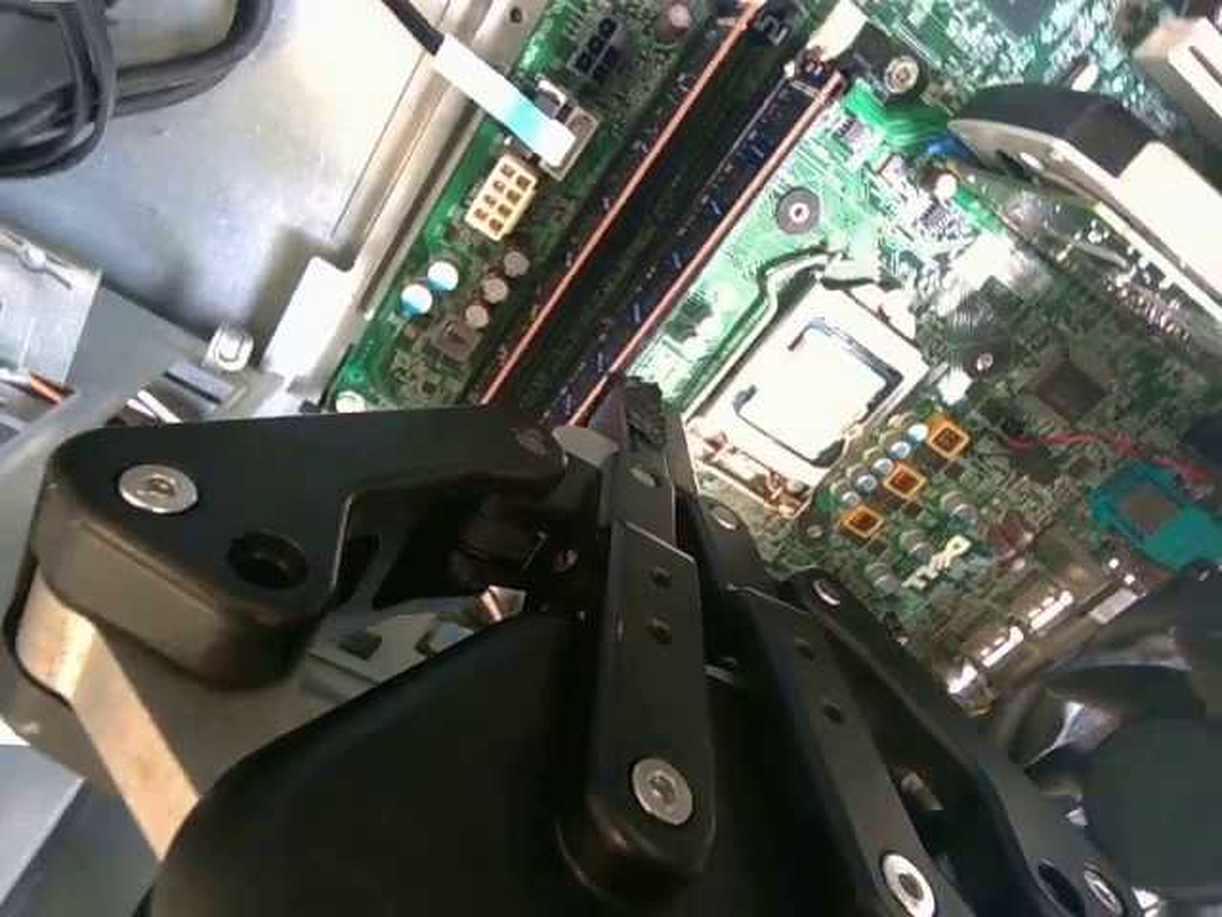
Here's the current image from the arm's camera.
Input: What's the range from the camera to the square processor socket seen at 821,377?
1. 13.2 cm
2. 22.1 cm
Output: 2.
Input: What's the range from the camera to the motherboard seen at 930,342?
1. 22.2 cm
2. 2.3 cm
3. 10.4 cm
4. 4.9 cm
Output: 1.
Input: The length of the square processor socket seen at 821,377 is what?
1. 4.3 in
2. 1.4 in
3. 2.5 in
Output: 3.
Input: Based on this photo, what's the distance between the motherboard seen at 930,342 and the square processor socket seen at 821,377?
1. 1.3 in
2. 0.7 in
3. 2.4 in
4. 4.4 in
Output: 1.
